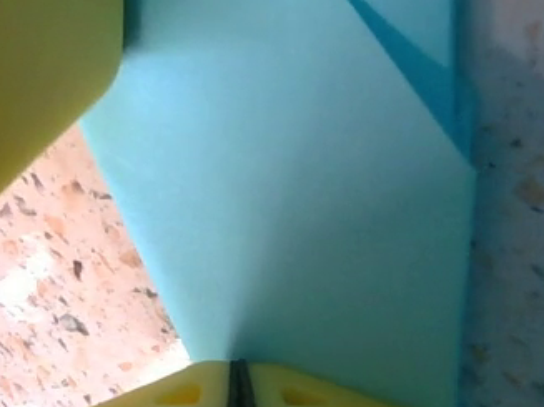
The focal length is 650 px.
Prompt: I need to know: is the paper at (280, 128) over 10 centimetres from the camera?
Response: Nope

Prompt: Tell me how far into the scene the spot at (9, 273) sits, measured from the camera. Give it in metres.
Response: From where the picture was taken, the spot at (9, 273) is about 0.111 metres away.

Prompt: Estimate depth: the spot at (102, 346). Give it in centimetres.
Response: The camera sees the spot at (102, 346) at a depth of 10.8 centimetres.

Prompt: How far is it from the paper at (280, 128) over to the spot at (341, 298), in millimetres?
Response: The distance of the paper at (280, 128) from the spot at (341, 298) is about 21 millimetres.

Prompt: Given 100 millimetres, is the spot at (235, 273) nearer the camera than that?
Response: Yep

